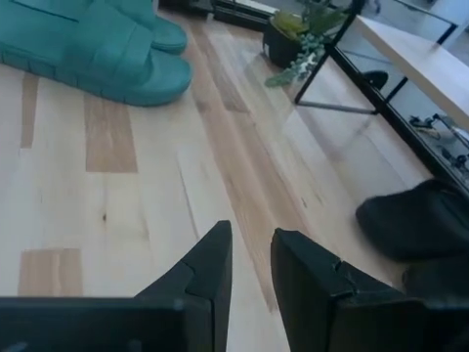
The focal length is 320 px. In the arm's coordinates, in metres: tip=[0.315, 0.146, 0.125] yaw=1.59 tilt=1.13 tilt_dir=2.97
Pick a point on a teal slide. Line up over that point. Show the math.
Teal slide: pixel (90, 43)
Where the gripper would land: (156, 342)
Gap right in the picture ≈ -0.114 m
Gap up in the picture ≈ 0.253 m
Picture right, in the arm's axes = (cos(yaw), sin(yaw)) = (cos(1.59), sin(1.59)) = (-0.019, 1.000)
Picture up, in the arm's axes = (-sin(yaw), cos(yaw)) = (-1.000, -0.019)
Move = gap right * picture right + gap up * picture up = -0.114 * (-0.019, 1.000) + 0.253 * (-1.000, -0.019) = (-0.251, -0.119) m
New position = tip + move = (0.315, 0.146) + (-0.251, -0.119) = (0.064, 0.027) m
Length of the move = sqrt((-0.251)^2 + (-0.119)^2) = 0.278 m
Lined up already (within 0.02 m)? 0.278 >= 0.02, so no
